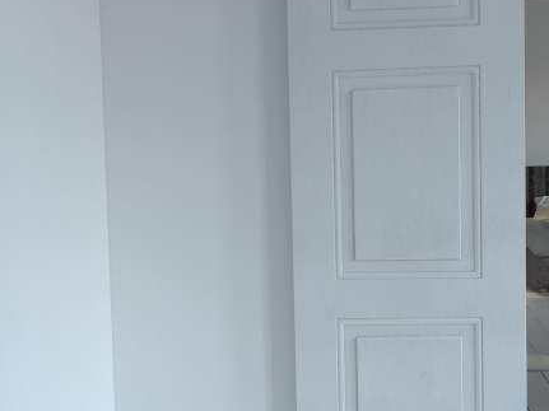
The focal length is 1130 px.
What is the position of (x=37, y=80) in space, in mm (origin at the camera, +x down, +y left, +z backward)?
(-309, 588, -2812)

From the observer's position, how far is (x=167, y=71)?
11.1ft

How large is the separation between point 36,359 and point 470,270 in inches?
49.9

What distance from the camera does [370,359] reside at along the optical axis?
10.8ft

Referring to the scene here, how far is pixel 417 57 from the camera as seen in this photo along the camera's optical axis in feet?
10.6

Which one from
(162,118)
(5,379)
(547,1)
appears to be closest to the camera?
(5,379)

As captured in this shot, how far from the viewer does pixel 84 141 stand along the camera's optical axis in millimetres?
3210

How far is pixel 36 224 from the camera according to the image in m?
2.77

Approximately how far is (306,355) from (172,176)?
671 mm

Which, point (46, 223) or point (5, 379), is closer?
point (5, 379)

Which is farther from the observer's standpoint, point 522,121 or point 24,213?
point 522,121

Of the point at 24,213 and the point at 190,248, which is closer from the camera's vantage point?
the point at 24,213

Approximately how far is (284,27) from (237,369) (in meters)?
1.03

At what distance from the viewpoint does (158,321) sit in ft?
11.3

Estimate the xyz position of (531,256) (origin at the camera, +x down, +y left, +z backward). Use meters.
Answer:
(0.45, -2.27, -9.97)

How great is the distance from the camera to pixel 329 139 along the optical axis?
327 centimetres

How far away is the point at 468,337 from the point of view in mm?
3258

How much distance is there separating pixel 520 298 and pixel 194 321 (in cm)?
97

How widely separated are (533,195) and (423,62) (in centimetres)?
864

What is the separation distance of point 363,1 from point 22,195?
3.81 feet

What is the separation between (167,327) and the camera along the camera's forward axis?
11.3ft

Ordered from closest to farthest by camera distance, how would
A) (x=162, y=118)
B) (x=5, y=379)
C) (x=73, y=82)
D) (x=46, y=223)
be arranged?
1. (x=5, y=379)
2. (x=46, y=223)
3. (x=73, y=82)
4. (x=162, y=118)

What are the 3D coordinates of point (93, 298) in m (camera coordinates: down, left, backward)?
(0.27, 0.52, -3.26)
